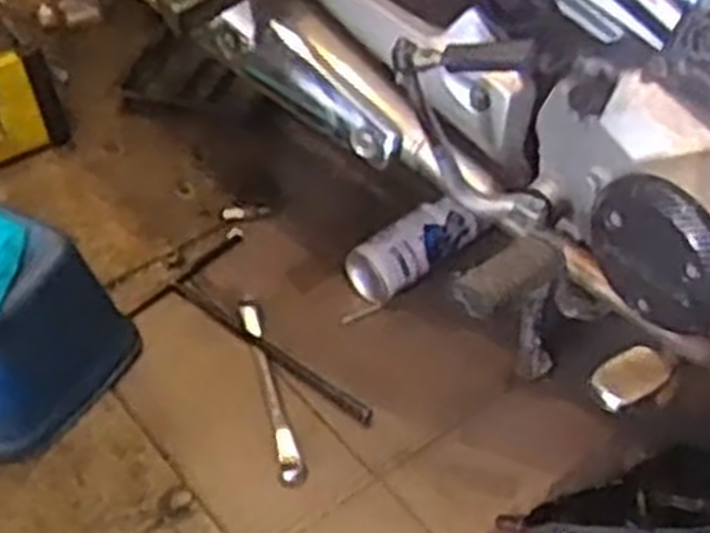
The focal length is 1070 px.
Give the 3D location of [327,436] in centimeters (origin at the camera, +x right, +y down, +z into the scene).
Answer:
(-2.7, 17.1, 107.9)

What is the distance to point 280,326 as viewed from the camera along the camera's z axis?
47.21 inches

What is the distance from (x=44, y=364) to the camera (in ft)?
3.59

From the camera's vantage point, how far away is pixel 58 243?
1109 mm

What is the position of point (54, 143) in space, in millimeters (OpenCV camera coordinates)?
(-410, -168, 1507)

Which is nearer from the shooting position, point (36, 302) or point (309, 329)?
point (36, 302)

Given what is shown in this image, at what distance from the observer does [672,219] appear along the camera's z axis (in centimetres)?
72.3

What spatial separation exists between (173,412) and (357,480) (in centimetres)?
21.4

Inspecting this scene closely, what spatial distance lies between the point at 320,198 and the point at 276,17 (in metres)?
0.38

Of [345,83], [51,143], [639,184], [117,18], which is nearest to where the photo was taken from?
[639,184]

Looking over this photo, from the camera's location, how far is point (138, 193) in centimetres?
143.4

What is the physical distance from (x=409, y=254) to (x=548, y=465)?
29.4 cm

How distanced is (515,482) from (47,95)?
2.801 feet

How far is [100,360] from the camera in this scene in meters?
1.17

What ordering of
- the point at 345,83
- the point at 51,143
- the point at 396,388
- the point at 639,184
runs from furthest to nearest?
the point at 51,143, the point at 396,388, the point at 345,83, the point at 639,184

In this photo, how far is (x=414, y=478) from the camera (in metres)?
1.04

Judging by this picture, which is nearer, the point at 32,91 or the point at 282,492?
the point at 282,492

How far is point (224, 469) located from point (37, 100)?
65.5 centimetres

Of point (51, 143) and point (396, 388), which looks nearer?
point (396, 388)

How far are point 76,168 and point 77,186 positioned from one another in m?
0.04

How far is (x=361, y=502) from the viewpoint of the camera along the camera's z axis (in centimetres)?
102.2

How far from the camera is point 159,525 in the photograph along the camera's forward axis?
1.02 m

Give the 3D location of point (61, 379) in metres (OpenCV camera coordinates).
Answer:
(-0.298, 0.116, 1.113)
